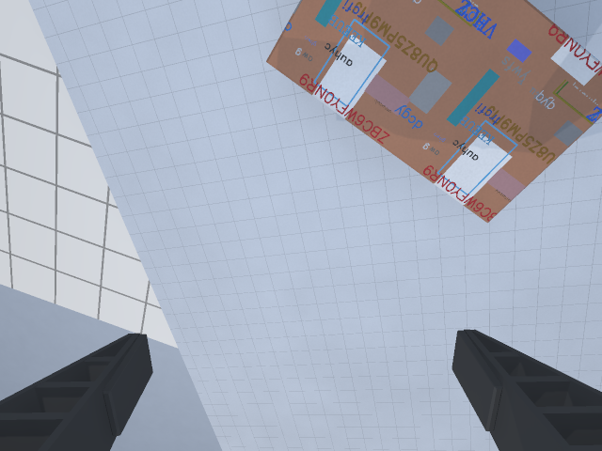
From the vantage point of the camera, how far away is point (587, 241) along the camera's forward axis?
194 mm

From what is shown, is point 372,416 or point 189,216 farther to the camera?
point 372,416

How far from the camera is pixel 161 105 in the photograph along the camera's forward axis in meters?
0.20

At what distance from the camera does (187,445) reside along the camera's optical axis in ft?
6.06

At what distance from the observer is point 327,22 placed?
127mm

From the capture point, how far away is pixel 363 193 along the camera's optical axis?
201mm

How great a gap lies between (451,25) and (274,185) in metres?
0.11

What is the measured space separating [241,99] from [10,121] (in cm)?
13.8

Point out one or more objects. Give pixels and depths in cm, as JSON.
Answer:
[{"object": "box", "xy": [449, 86], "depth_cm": 13.0}]

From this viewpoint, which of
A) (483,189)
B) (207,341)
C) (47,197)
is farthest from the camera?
(207,341)

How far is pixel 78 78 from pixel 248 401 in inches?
9.43

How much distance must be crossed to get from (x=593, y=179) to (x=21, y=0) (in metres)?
0.29

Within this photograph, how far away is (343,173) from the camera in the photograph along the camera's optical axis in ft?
0.65

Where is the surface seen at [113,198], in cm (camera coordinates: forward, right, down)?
(22.8, -11.2, -1.6)

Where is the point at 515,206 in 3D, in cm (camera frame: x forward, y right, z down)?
(19.2, 10.8, -1.0)

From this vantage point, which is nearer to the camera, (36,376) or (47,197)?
(47,197)

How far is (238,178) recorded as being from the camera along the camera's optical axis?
0.685 feet

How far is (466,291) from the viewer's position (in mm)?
217
